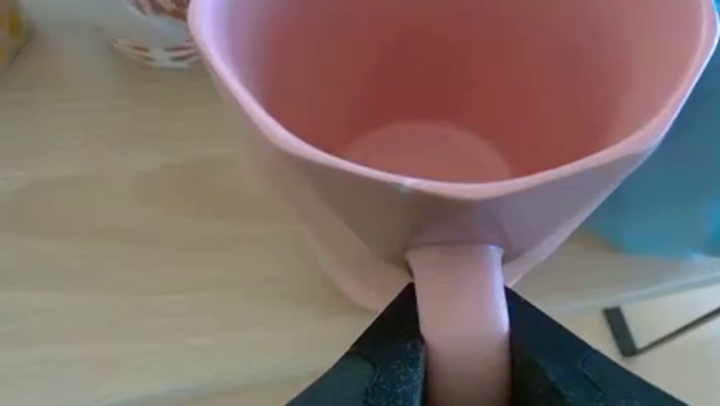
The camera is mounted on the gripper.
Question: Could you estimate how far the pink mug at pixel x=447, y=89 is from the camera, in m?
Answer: Close to 0.150 m.

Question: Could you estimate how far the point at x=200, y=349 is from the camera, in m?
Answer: Close to 0.163 m.

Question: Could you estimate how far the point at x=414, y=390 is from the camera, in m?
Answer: Close to 0.064 m.

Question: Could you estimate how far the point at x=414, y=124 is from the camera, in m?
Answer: Close to 0.159 m.

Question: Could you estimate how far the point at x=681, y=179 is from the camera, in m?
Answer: Close to 0.138 m.

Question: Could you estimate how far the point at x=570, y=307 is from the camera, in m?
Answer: Close to 0.170 m.

